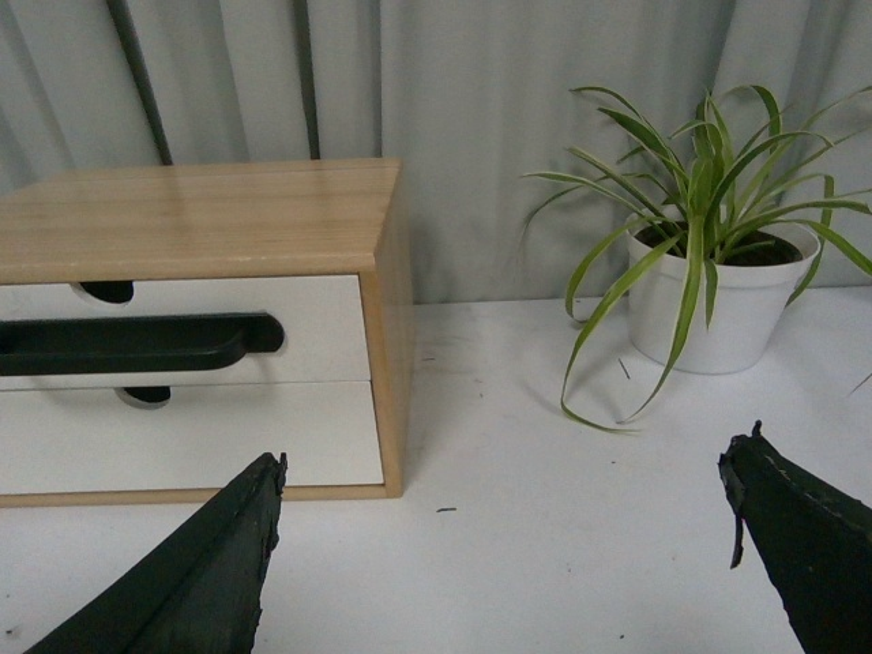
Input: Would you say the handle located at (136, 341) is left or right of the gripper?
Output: left
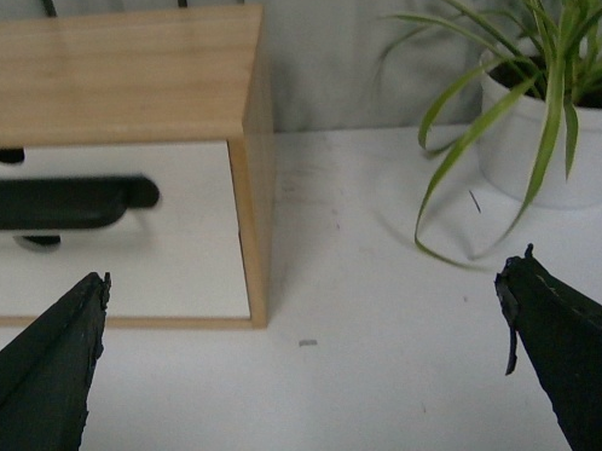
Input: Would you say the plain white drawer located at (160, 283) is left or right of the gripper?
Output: left
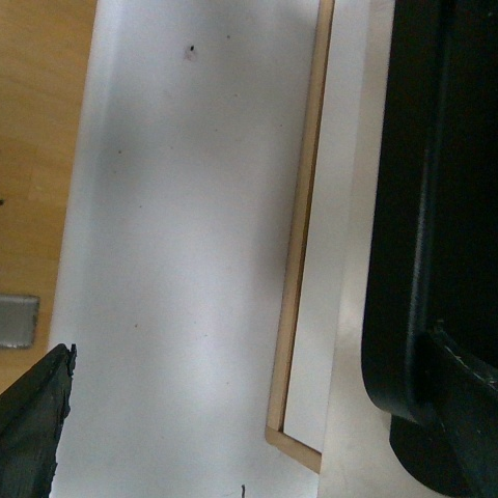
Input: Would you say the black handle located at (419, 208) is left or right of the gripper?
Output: right
